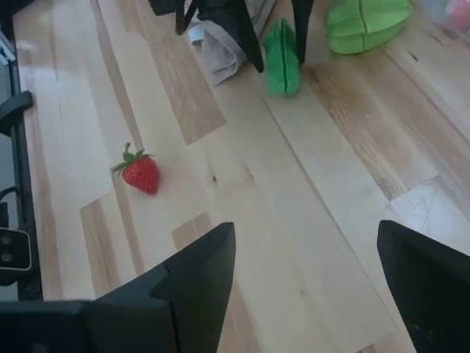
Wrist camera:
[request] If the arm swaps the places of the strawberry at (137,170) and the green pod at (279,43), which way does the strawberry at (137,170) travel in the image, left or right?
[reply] right
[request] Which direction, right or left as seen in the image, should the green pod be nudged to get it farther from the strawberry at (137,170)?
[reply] right
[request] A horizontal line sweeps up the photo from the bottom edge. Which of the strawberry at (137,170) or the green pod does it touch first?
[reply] the strawberry
